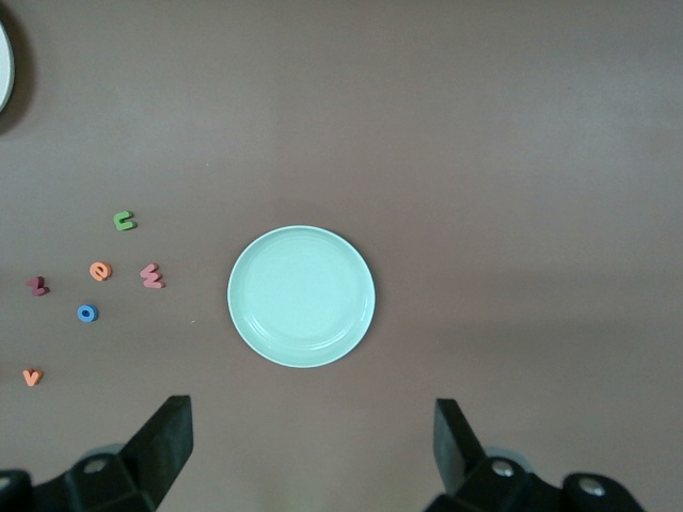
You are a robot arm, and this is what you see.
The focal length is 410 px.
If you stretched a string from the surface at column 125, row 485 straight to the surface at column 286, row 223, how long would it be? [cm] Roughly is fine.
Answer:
48
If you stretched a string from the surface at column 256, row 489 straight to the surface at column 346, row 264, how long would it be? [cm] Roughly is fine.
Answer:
39
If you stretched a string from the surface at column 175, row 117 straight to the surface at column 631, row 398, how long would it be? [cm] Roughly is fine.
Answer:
75
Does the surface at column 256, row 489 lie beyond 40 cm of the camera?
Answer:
yes
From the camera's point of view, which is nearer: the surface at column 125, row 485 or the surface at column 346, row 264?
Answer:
surface at column 125, row 485
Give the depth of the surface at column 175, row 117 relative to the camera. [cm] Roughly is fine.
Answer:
54
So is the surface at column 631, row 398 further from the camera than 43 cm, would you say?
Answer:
yes
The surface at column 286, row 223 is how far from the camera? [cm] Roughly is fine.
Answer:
56
